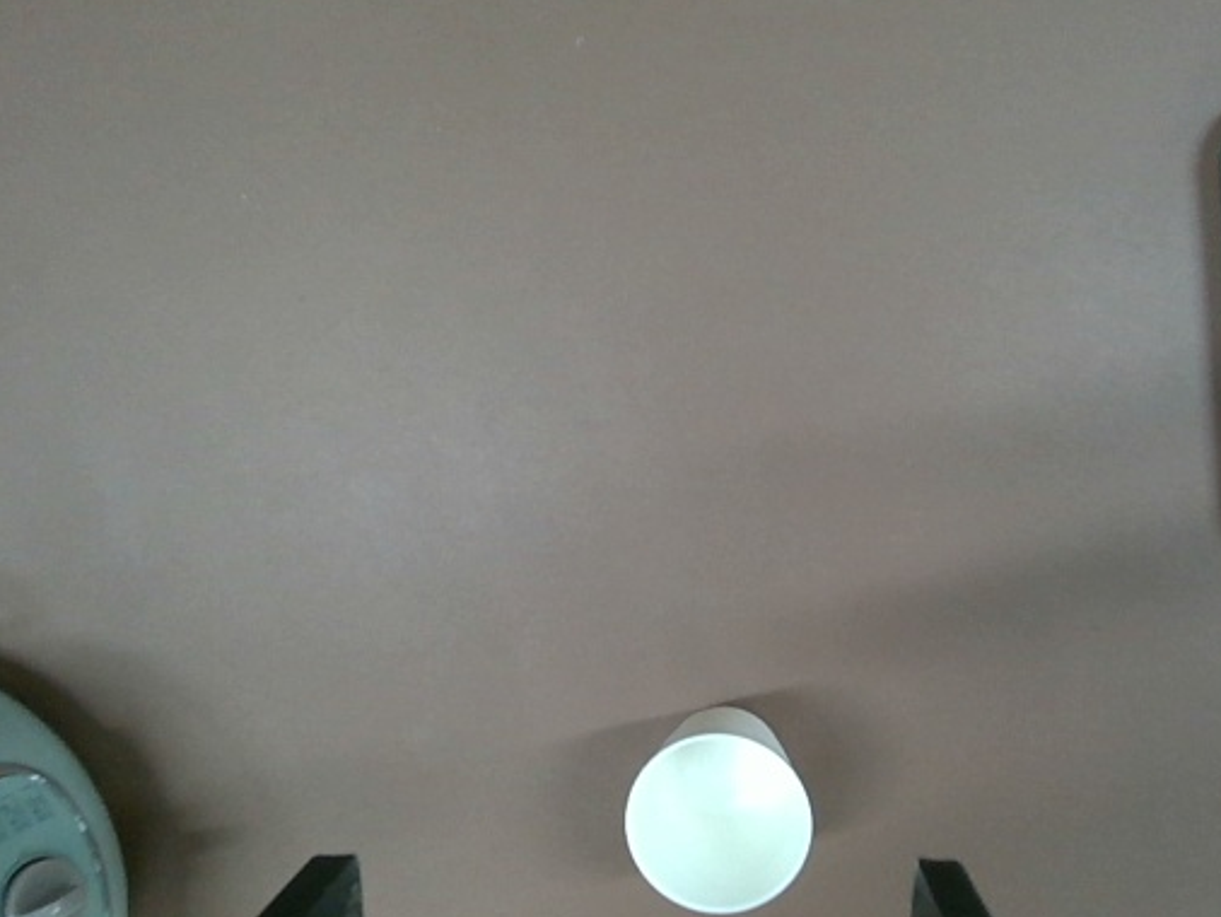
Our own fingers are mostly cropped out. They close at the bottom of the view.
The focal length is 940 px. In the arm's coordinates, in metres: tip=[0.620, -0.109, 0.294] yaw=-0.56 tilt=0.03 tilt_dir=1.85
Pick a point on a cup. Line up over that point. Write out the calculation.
Cup: at (722, 865)
Where the gripper would land: (689, 641)
Gap right in the image ≈ 0.014 m
Gap up in the image ≈ -0.079 m
Image right, in the arm's axes = (cos(yaw), sin(yaw)) = (cos(-0.56), sin(-0.56)) = (0.847, -0.531)
Image up, in the arm's axes = (-sin(yaw), cos(yaw)) = (0.531, 0.847)
Move = gap right × image right + gap up × image up = 0.014 × (0.847, -0.531) + (-0.079) × (0.531, 0.847) = (-0.030, -0.074) m
Goal = tip + move = (0.620, -0.109) + (-0.030, -0.074) = (0.590, -0.183) m
Distance to move = √((-0.030)² + (-0.074)²) = 0.080 m
Lined up before the move (within 0.02 m)? 0.080 ≥ 0.02, so no
